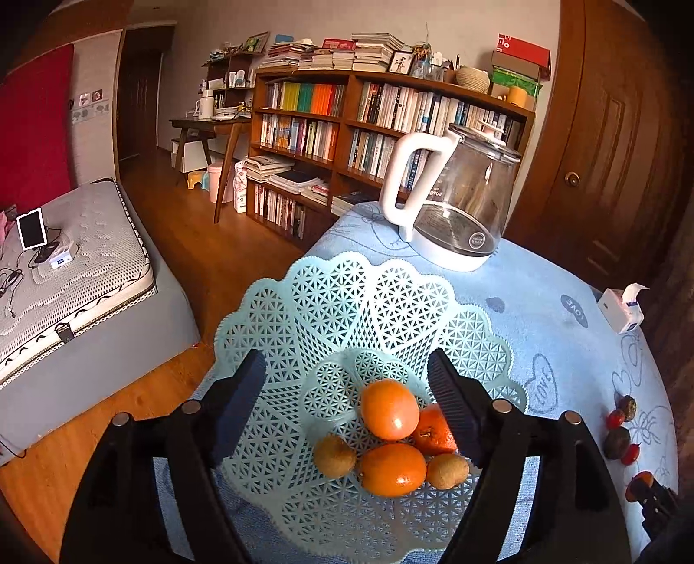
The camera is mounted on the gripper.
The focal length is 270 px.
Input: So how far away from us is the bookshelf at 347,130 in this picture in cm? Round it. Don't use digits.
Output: one hundred eighteen centimetres
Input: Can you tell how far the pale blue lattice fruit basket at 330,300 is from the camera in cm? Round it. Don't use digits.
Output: twenty-one centimetres
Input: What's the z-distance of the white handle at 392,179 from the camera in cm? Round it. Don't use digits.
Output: thirty-one centimetres
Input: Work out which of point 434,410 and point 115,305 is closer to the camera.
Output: point 434,410
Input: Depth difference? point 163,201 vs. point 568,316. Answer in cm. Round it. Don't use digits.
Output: one hundred seventy centimetres
